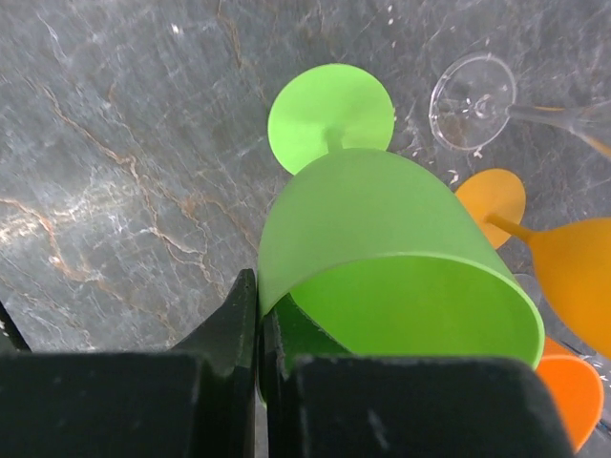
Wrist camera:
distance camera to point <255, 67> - 9.7 inches
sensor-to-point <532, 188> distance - 13.8 inches
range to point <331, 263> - 3.9 inches
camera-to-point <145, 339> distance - 11.5 inches
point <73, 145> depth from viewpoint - 9.0 inches
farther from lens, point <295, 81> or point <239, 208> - point <239, 208>
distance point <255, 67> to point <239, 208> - 3.5 inches
